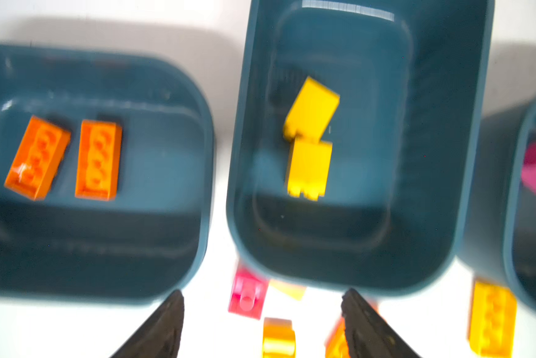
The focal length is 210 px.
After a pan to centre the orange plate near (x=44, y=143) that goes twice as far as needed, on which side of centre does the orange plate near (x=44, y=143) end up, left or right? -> right
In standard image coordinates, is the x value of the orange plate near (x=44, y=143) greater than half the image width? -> no
